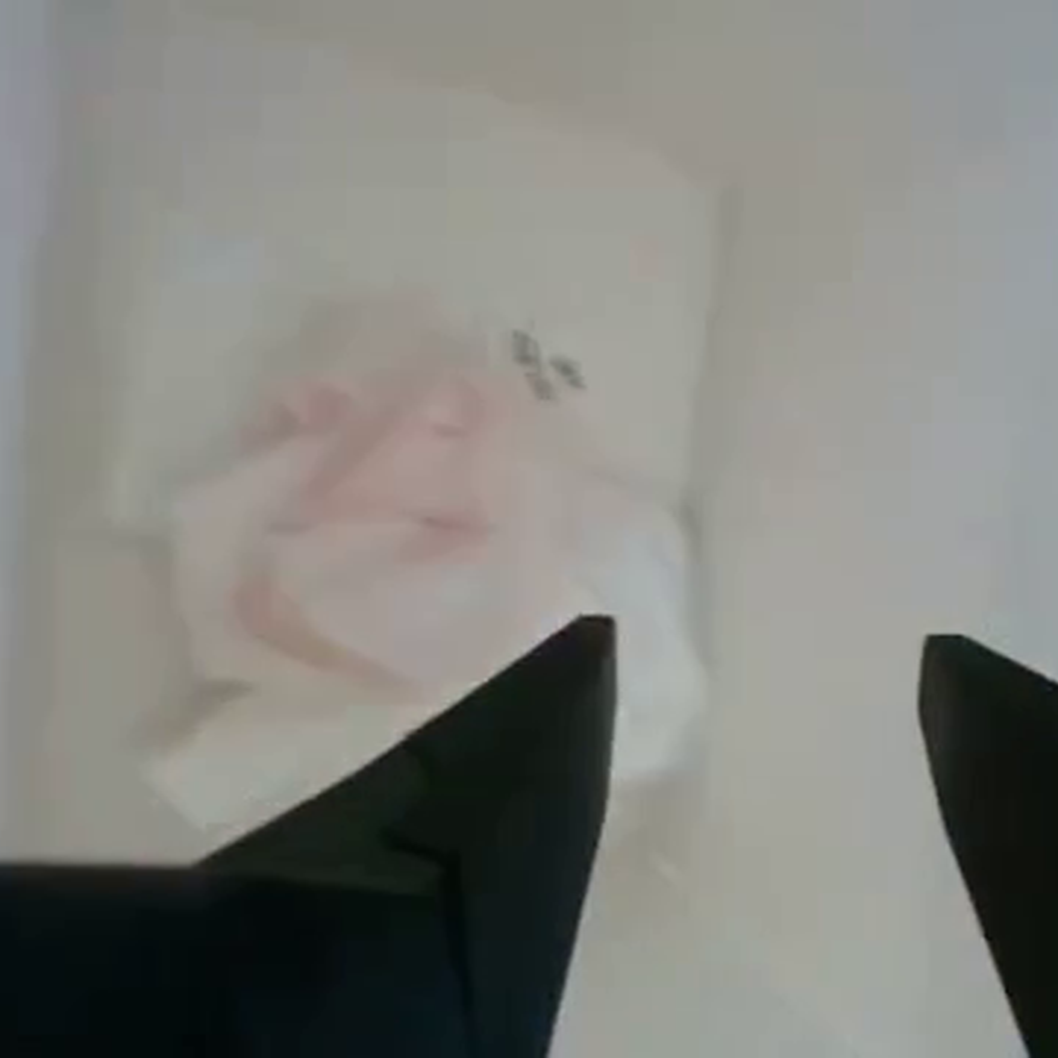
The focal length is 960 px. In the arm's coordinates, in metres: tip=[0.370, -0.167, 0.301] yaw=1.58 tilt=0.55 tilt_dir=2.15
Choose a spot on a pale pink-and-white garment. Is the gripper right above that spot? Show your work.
Pale pink-and-white garment: at (427, 559)
Spot straight below the gripper: (367, 540)
Gap right in the picture ≈ 0.020 m
Gap up in the picture ≈ -0.008 m
Picture right, in the arm's axes = (cos(yaw), sin(yaw)) = (cos(1.58), sin(1.58)) = (-0.009, 1.000)
Picture up, in the arm's axes = (-sin(yaw), cos(yaw)) = (-1.000, -0.009)
Move = gap right × picture right + gap up × picture up = 0.020 × (-0.009, 1.000) + (-0.008) × (-1.000, -0.009) = (0.008, 0.020) m
New position = tip + move = (0.370, -0.167) + (0.008, 0.020) = (0.378, -0.147) m
Length of the move = √(0.008² + 0.020²) = 0.022 m
Lined up (within 0.02 m)? 0.022 ≥ 0.02, so no
